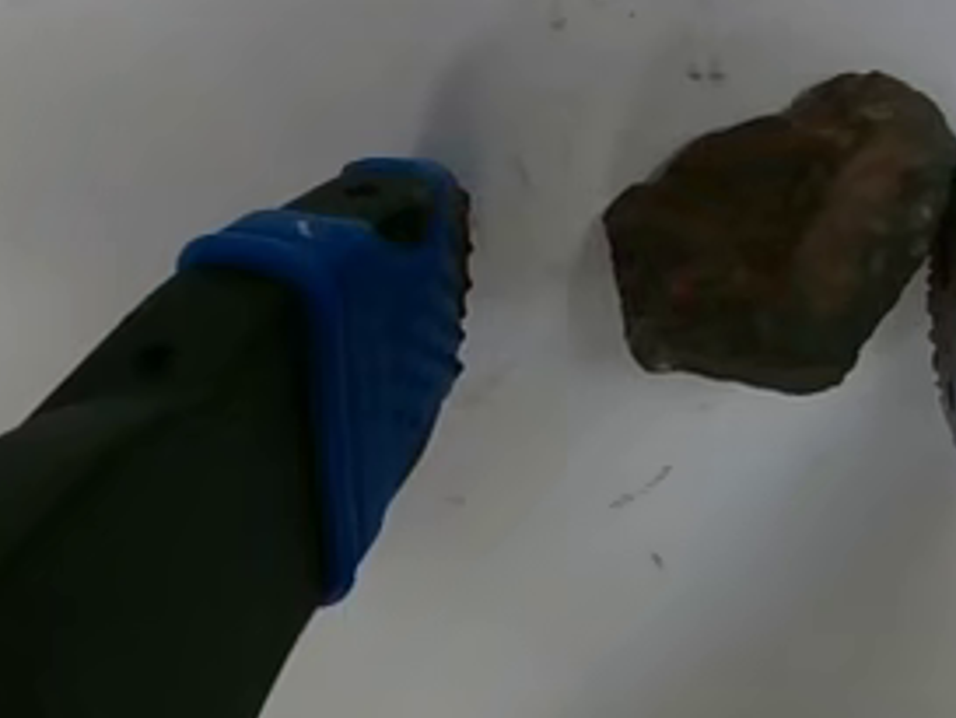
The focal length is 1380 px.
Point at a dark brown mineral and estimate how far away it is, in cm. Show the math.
Location: (765, 253)
Endpoints: (624, 326), (952, 177)
Size in the image = sqrt((952 - 624)^2 + (326 - 177)^2) = 360 px
Actual size ≈ 2.9 cm
Depth = focal length * actual size / size in the image = 1380 * 2.9 / 360 = 11.1 cm
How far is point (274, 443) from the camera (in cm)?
10.3
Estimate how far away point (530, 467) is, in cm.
12.8
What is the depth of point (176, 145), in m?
0.114
